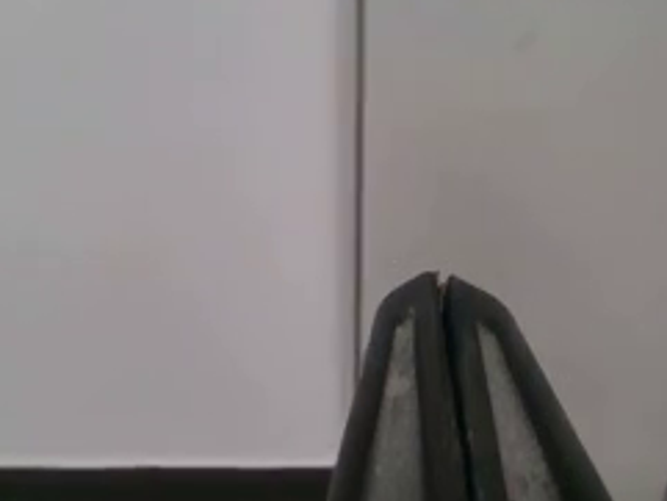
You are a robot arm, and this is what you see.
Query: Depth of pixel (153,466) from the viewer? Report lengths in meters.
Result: Roughly 1.071 meters
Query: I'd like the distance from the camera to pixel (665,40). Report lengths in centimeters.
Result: Roughly 47.0 centimeters
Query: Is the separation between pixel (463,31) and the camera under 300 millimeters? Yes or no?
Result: No
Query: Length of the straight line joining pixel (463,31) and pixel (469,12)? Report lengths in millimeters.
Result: Roughly 10 millimeters
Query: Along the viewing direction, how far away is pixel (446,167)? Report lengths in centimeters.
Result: Roughly 50.6 centimeters
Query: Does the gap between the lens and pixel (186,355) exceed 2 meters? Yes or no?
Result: No
